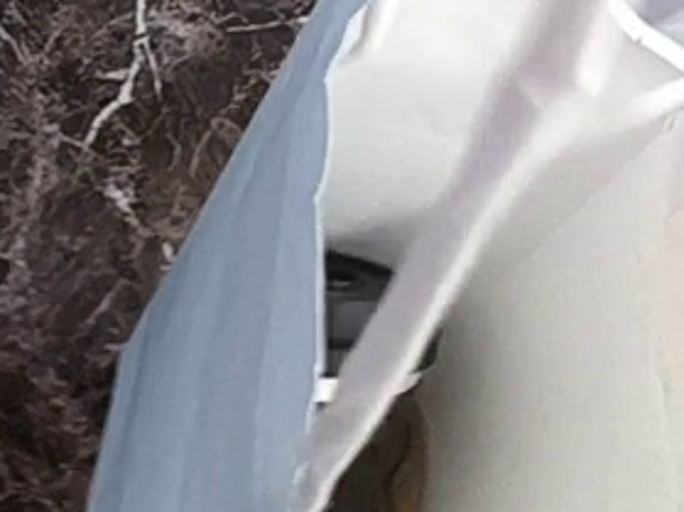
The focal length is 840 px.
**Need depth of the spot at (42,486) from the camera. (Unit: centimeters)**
Estimated at 33.1 centimetres.

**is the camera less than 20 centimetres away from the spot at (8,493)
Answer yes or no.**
No

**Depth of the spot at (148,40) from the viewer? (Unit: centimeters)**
Depth: 47.3 centimetres.

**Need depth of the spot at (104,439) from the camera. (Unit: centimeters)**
The camera is 35.0 centimetres from the spot at (104,439).

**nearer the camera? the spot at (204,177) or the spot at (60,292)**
The spot at (60,292) is closest.

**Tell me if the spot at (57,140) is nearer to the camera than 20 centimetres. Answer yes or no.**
No

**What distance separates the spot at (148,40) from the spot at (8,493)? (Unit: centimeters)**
~27.4 centimetres

